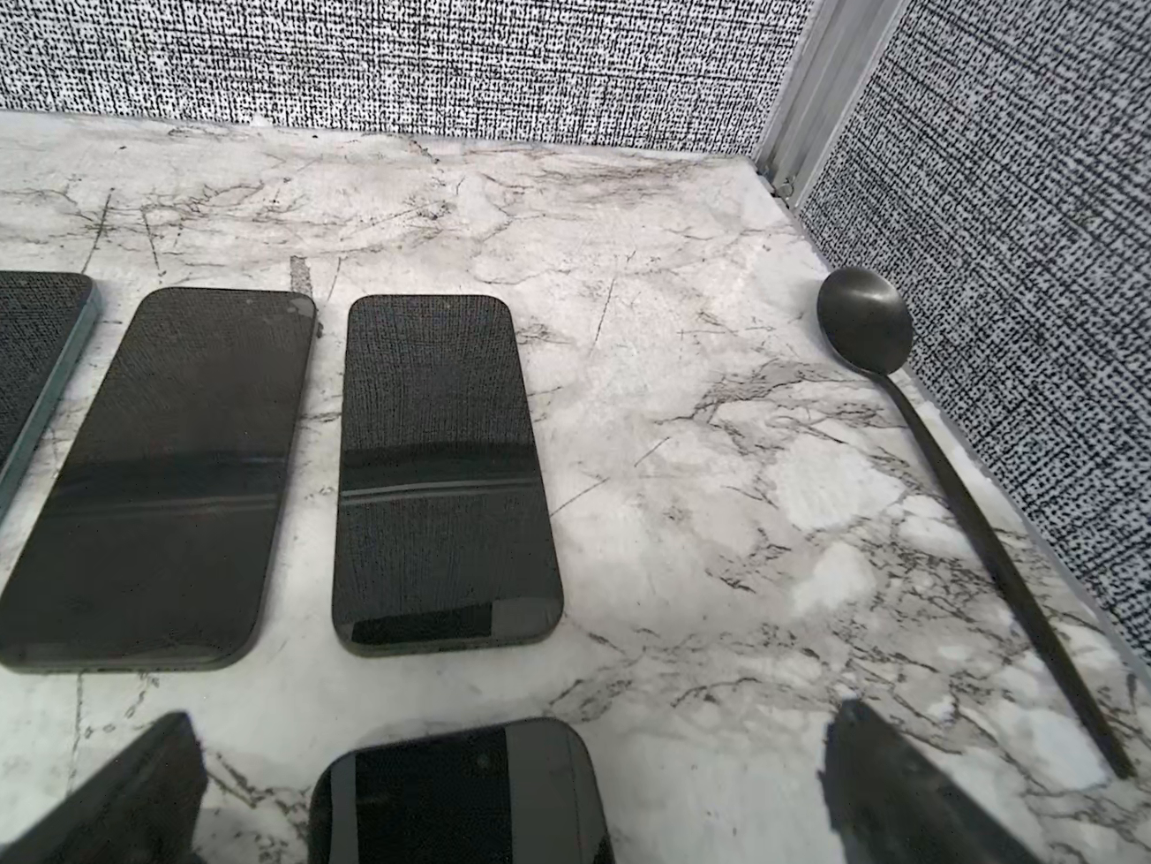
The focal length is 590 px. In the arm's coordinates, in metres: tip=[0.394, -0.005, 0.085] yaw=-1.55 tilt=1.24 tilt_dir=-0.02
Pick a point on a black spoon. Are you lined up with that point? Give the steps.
Black spoon: pixel (862, 319)
Spot straight below the gripper: (456, 842)
Error right in the image ≈ 0.183 m
Error up in the image ≈ 0.189 m
Image right, in the arm's axes = (cos(yaw), sin(yaw)) = (cos(-1.55), sin(-1.55)) = (0.021, -1.000)
Image up, in the arm's axes = (-sin(yaw), cos(yaw)) = (1.000, 0.021)
Move = error right × image right + error up × image up = 0.183 × (0.021, -1.000) + 0.189 × (1.000, 0.021) = (0.193, -0.179) m
Target = tip + move = (0.394, -0.005) + (0.193, -0.179) = (0.587, -0.184) m
Distance to move = √(0.193² + (-0.179)²) = 0.263 m
Lined up (within 0.02 m)? 0.263 ≥ 0.02, so no
